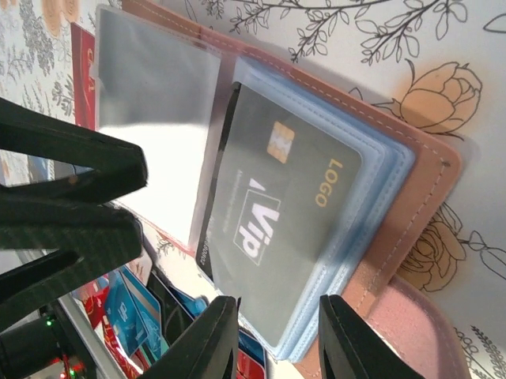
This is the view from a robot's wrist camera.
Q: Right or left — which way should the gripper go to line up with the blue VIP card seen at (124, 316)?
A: left
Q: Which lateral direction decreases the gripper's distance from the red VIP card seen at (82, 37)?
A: left
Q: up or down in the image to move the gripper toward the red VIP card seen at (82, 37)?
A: up
